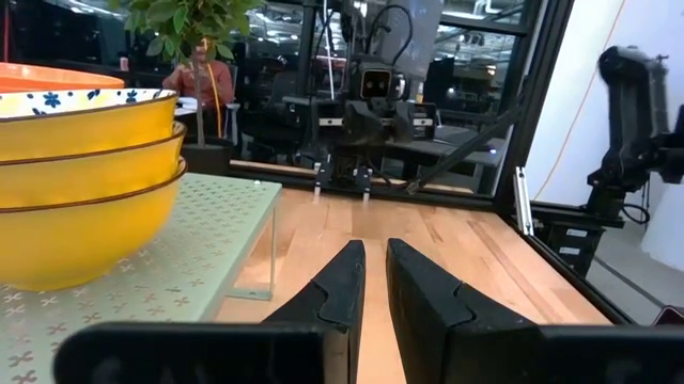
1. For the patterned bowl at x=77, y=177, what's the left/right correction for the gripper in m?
left 0.112
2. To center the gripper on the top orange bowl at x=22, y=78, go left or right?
left
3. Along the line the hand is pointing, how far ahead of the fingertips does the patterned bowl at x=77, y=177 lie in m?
0.027
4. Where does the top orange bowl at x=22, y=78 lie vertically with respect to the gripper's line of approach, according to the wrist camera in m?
up 0.051
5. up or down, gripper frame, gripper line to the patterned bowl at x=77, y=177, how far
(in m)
up 0.017
